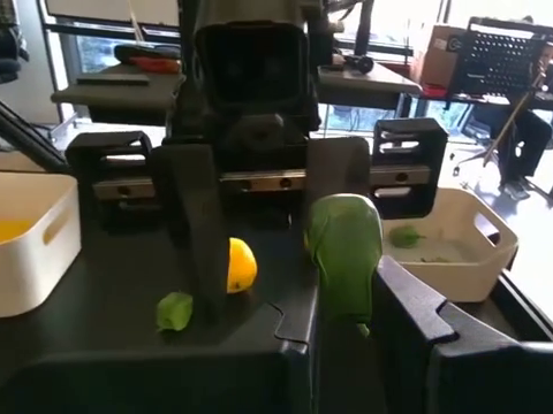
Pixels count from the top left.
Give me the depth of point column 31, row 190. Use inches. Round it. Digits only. 16
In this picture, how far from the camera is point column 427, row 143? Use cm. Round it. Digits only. 18
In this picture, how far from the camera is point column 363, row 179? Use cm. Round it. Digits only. 17
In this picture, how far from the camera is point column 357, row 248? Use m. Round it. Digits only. 0.09
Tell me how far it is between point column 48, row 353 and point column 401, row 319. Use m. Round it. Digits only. 0.34
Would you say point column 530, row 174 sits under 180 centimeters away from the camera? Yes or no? no
